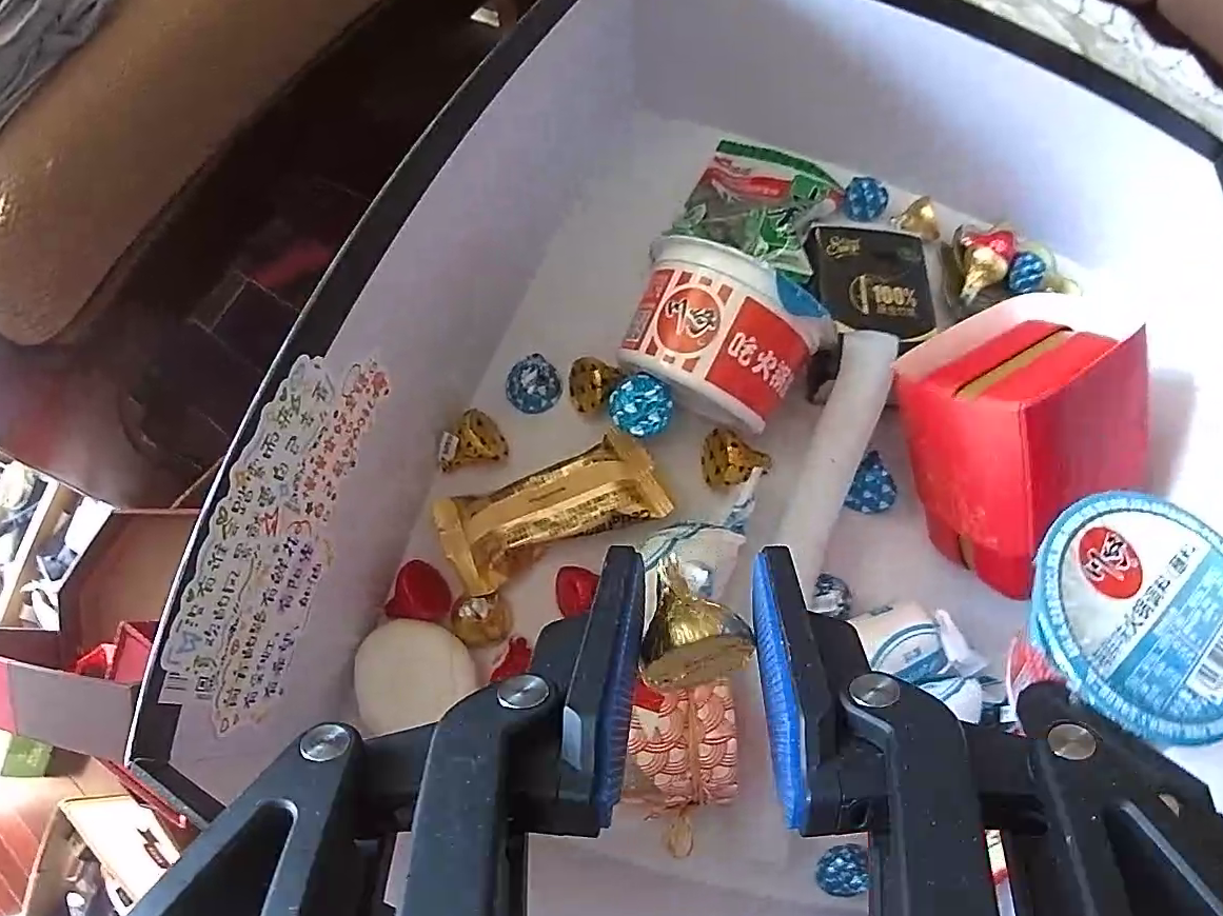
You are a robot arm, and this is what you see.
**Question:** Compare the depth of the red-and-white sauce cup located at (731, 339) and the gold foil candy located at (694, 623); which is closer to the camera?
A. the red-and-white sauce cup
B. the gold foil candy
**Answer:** B. the gold foil candy

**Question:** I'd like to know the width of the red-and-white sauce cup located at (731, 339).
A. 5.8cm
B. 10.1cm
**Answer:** A. 5.8cm

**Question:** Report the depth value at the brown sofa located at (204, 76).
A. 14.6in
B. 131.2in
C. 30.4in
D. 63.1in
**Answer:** A. 14.6in

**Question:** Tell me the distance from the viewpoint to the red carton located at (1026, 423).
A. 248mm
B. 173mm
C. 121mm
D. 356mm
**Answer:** B. 173mm

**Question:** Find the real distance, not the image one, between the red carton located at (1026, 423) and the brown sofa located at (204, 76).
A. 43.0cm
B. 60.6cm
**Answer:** B. 60.6cm

